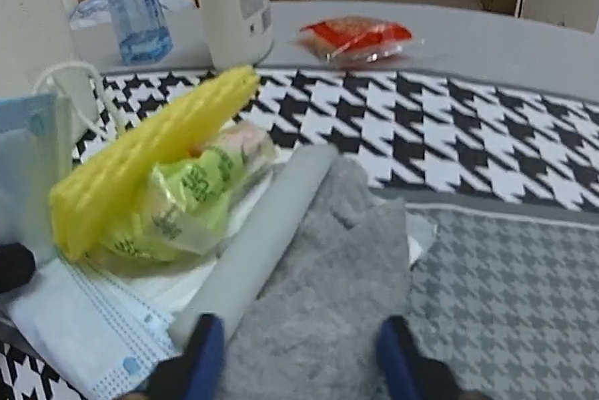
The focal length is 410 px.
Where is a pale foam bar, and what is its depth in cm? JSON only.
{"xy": [259, 232], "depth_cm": 16.1}
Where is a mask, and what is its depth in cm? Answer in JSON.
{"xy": [13, 165], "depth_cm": 13.1}
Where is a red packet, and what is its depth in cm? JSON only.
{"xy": [354, 39], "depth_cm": 26.9}
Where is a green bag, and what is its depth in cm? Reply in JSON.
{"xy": [179, 206], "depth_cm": 15.7}
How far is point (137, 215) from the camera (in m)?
0.156
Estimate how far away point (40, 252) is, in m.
0.156
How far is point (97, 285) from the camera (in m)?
0.158
